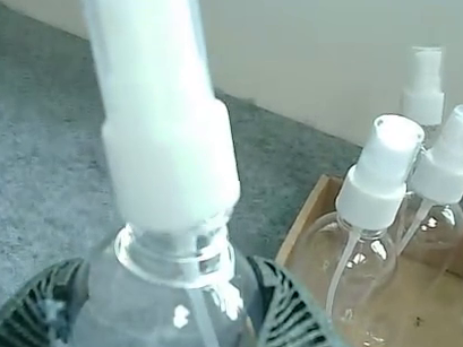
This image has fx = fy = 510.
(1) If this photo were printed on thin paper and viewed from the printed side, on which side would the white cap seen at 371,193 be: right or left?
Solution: right
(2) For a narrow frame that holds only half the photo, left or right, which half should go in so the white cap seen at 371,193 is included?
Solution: right
